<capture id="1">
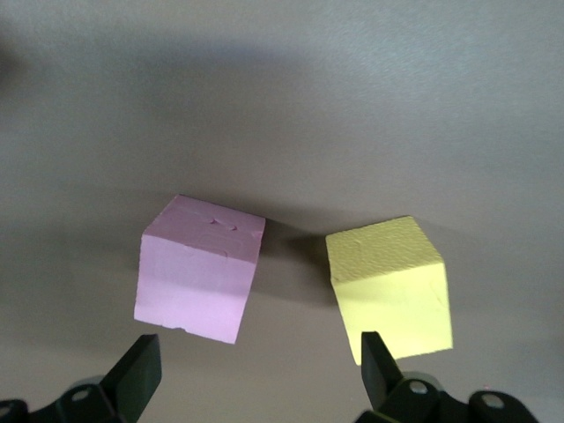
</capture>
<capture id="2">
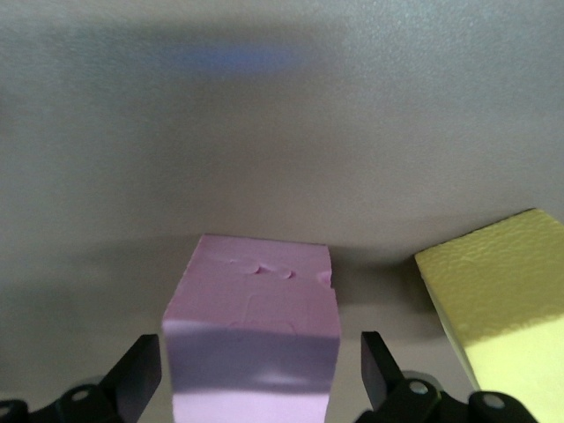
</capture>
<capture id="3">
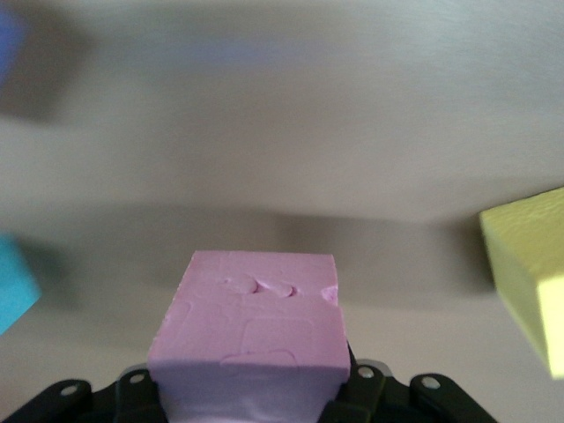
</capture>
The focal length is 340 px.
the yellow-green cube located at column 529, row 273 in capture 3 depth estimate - 14.7 cm.
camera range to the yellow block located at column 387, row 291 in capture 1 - 18.7 cm.
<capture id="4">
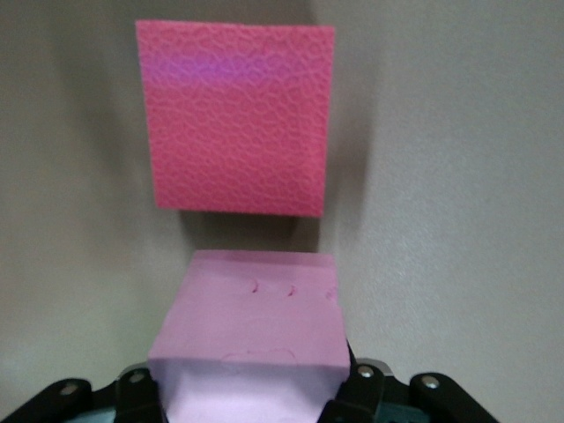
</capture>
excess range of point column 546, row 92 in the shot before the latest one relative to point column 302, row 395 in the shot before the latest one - 5.1 cm.
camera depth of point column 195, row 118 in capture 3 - 17.6 cm.
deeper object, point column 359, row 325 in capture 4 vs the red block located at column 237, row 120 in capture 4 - Point column 359, row 325 in capture 4.
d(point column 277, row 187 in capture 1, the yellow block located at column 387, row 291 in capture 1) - 9.3 cm.
